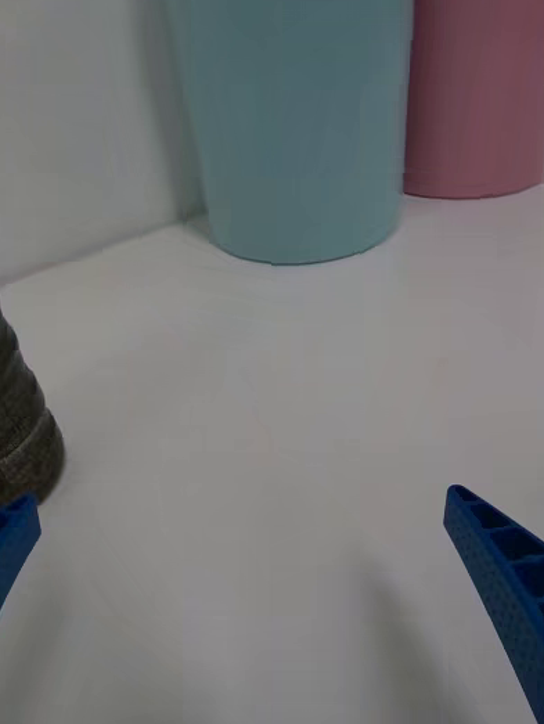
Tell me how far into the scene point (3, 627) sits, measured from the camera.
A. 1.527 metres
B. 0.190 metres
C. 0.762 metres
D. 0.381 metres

B. 0.190 metres

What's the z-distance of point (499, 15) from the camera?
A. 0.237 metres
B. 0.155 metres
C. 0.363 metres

C. 0.363 metres

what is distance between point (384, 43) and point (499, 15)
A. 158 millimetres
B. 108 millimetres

B. 108 millimetres

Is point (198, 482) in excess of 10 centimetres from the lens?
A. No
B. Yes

B. Yes

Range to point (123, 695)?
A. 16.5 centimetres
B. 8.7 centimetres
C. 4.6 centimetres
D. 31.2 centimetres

A. 16.5 centimetres

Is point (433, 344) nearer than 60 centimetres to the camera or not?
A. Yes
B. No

A. Yes

